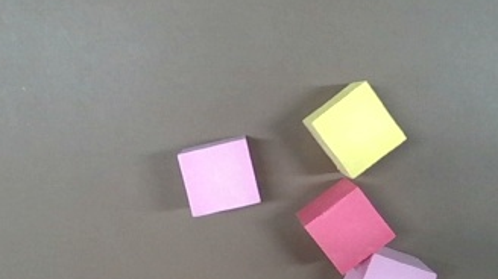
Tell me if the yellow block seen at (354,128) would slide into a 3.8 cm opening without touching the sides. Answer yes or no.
No

